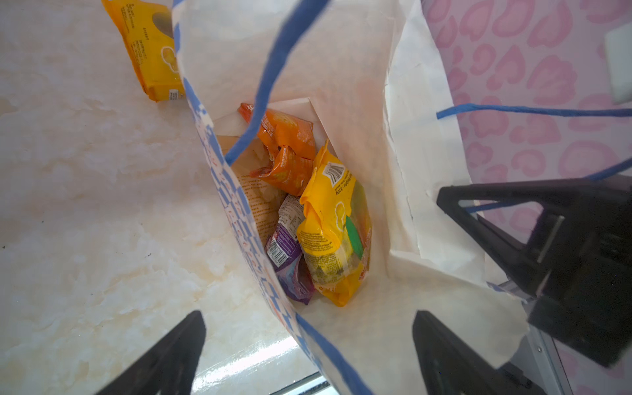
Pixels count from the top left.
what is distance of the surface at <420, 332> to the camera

About 0.090 metres from the camera.

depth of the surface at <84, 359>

Close to 0.290 metres.

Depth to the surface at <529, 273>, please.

Around 0.133 metres.

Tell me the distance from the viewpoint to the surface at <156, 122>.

Depth: 0.377 metres.

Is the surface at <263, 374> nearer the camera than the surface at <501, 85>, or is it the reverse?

The surface at <263, 374> is closest.

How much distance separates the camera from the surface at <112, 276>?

I'd estimate 0.316 metres.

